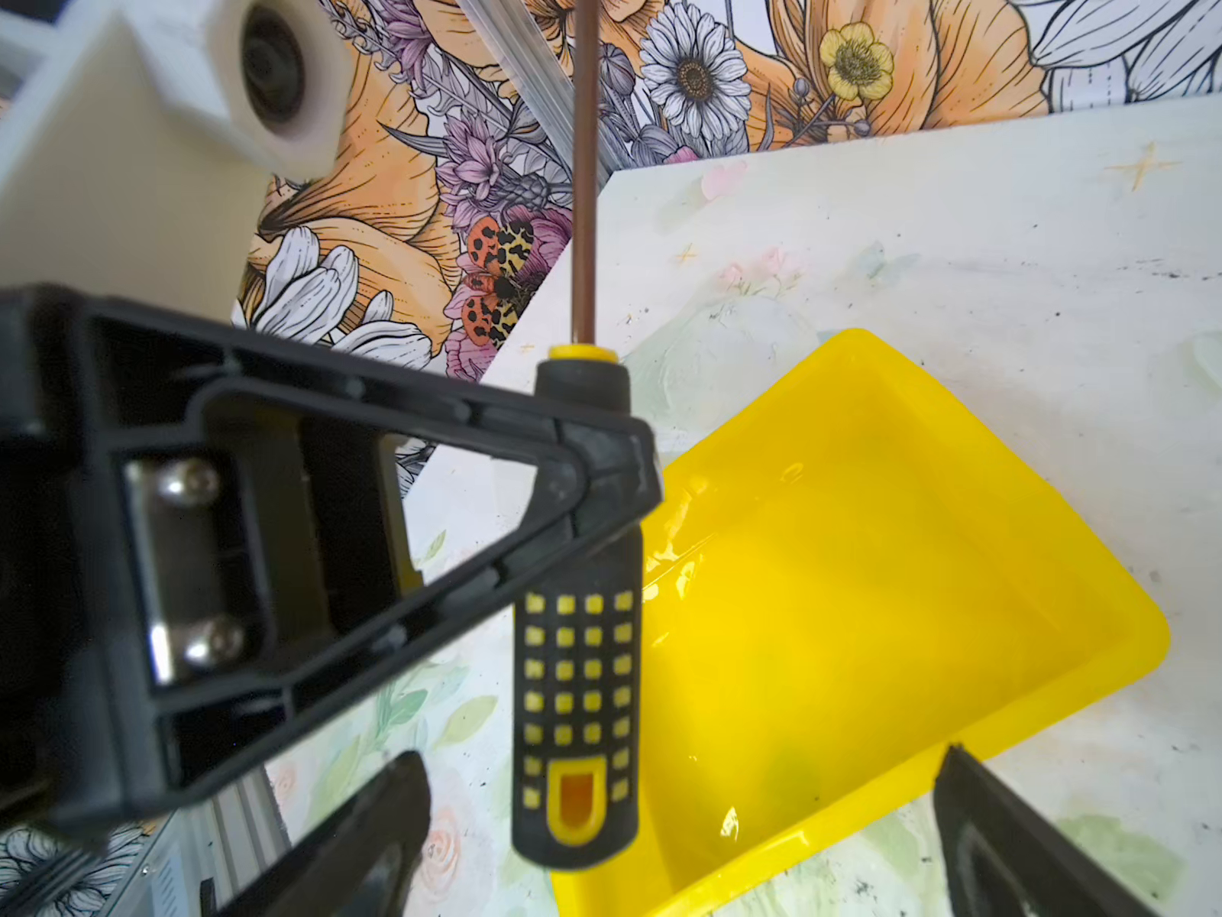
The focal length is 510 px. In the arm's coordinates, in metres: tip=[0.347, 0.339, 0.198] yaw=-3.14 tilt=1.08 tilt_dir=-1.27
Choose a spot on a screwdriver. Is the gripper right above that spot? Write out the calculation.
Screwdriver: at (576, 700)
Going straight down, the gripper lands at: (861, 789)
Gap right in the picture ≈ -0.011 m
Gap up in the picture ≈ 0.009 m
Picture right, in the arm's axes = (cos(yaw), sin(yaw)) = (cos(-3.14), sin(-3.14)) = (-1.000, -0.002)
Picture up, in the arm's axes = (-sin(yaw), cos(yaw)) = (0.002, -1.000)
Move = gap right · picture right + gap up · picture up = -0.011 · (-1.000, -0.002) + 0.009 · (0.002, -1.000) = (0.011, -0.009) m
Goal = tip + move = (0.347, 0.339) + (0.011, -0.009) = (0.358, 0.330) m
Distance to move = √(0.011² + (-0.009)²) = 0.014 m
Lined up (within 0.02 m)? 0.014 < 0.02, so yes
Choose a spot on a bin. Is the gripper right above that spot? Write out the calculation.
Bin: at (873, 595)
Going straight down, the gripper lands at: (861, 789)
Gap right in the picture ≈ 0.010 m
Gap up in the picture ≈ 0.085 m
Picture right, in the arm's axes = (cos(yaw), sin(yaw)) = (cos(-3.14), sin(-3.14)) = (-1.000, -0.002)
Picture up, in the arm's axes = (-sin(yaw), cos(yaw)) = (0.002, -1.000)
Move = gap right · picture right + gap up · picture up = 0.010 · (-1.000, -0.002) + 0.085 · (0.002, -1.000) = (-0.010, -0.085) m
Goal = tip + move = (0.347, 0.339) + (-0.010, -0.085) = (0.337, 0.254) m
Distance to move = √((-0.010)² + (-0.085)²) = 0.086 m
Lined up (within 0.02 m)? 0.086 ≥ 0.02, so no
